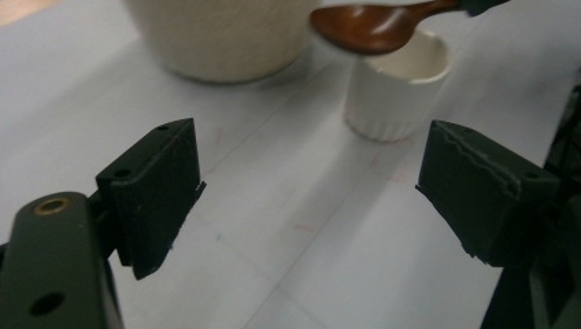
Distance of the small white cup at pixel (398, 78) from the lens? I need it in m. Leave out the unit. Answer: 0.185
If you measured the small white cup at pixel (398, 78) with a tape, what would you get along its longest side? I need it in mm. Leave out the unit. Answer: 85
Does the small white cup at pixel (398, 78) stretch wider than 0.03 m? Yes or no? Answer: Yes
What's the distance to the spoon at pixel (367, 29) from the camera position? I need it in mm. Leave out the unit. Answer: 162
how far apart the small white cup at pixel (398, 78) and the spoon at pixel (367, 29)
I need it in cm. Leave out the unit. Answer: 4.0
